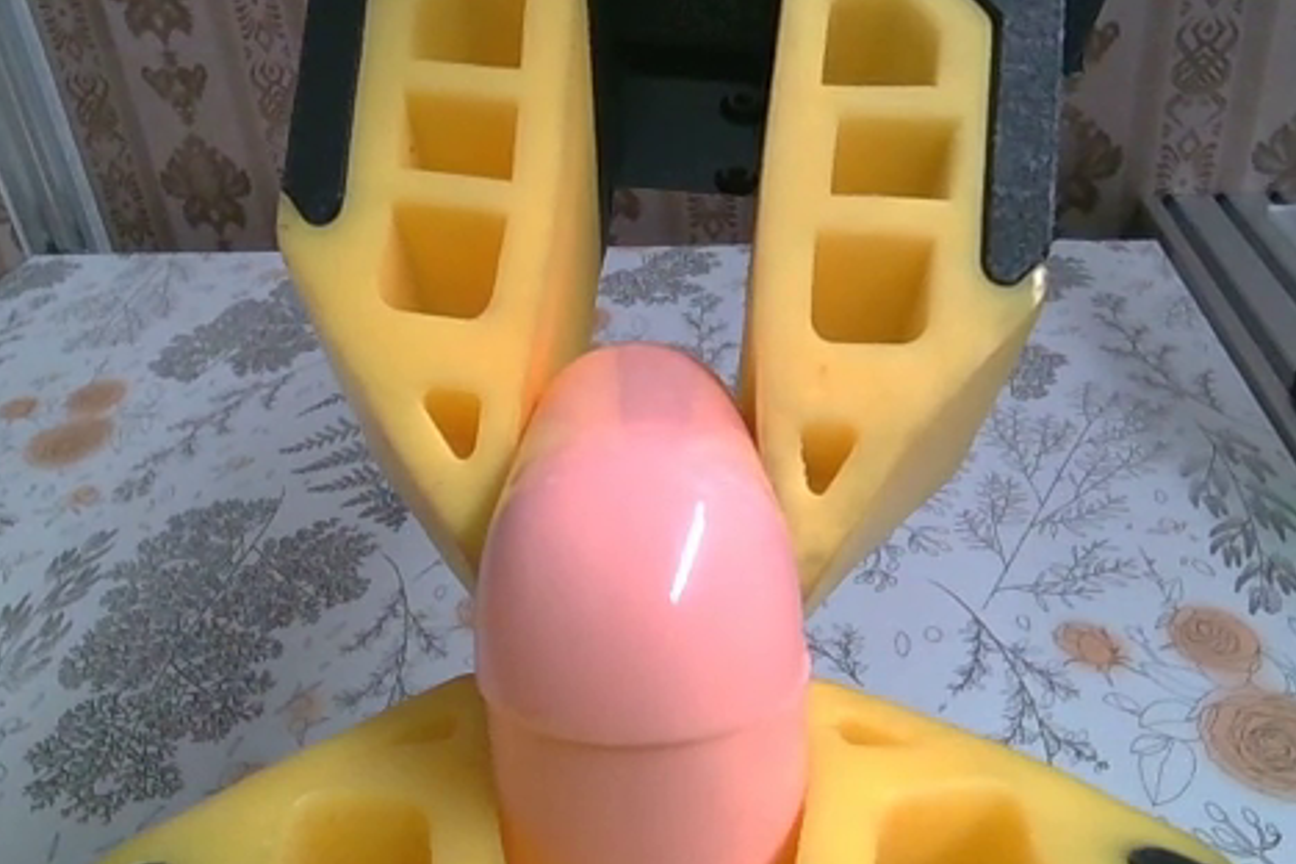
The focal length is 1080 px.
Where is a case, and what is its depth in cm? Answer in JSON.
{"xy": [643, 646], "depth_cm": 6.1}
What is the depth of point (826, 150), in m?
0.096
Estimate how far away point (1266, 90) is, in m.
0.598
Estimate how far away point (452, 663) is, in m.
0.361
